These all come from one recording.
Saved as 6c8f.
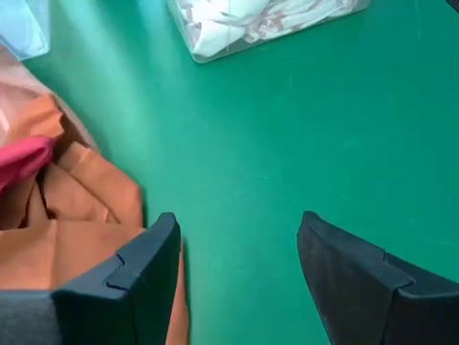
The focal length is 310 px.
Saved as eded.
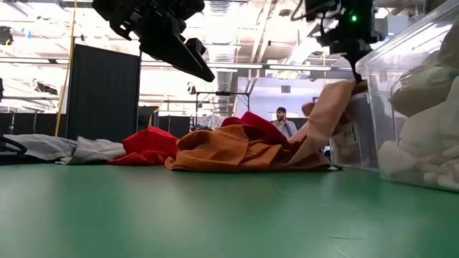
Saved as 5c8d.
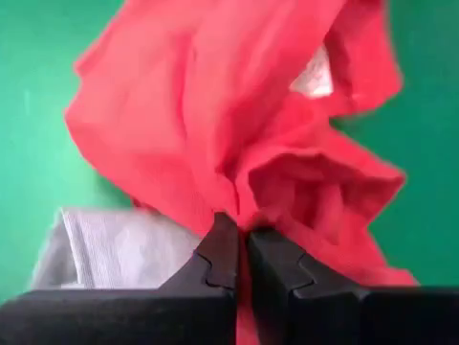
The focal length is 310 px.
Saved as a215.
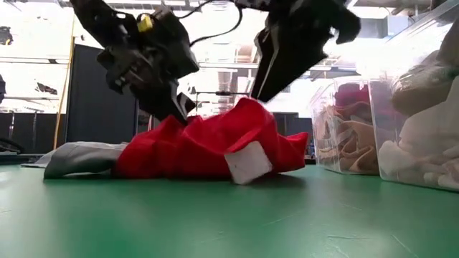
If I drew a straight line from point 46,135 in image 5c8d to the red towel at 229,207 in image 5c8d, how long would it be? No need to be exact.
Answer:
Around 13 cm, point to point.
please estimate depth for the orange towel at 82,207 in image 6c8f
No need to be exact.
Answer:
22 cm, roughly.
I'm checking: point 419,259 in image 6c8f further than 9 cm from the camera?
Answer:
Yes
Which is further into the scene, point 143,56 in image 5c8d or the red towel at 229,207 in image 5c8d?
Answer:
Point 143,56 in image 5c8d, I'd say.
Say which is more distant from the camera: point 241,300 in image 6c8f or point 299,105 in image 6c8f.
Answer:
Point 299,105 in image 6c8f is the farther one.
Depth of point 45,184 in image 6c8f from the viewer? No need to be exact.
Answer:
Approximately 21 cm.
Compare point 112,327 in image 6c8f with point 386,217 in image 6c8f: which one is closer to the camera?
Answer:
Point 112,327 in image 6c8f is in front.
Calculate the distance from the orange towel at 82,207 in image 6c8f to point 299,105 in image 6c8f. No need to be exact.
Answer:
21 cm or so.
